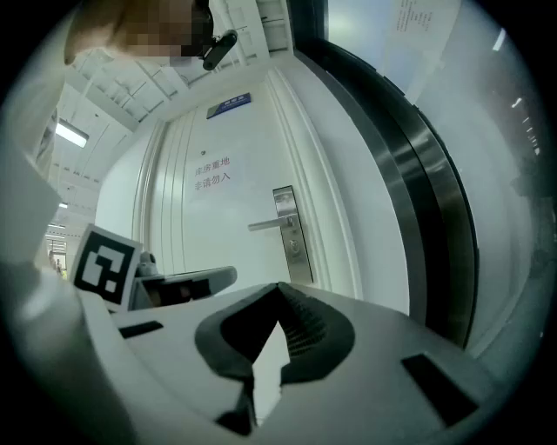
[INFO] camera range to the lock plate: 412 mm
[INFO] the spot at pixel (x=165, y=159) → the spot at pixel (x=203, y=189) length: 471 mm
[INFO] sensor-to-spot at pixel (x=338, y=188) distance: 364 mm
